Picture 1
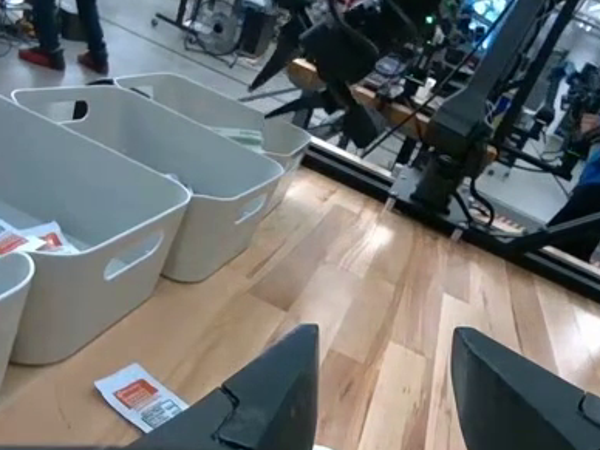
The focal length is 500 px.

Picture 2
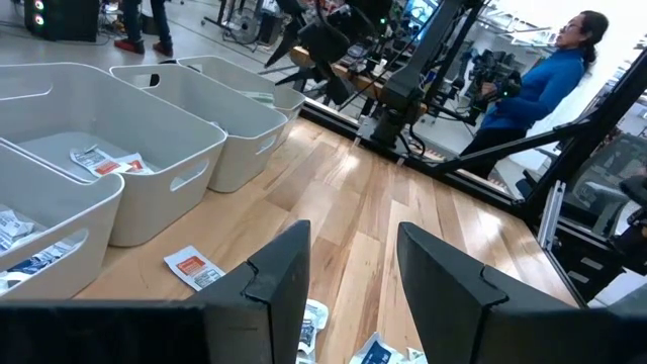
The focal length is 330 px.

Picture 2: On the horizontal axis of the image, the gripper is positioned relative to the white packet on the right.
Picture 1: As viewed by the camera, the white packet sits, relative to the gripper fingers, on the left.
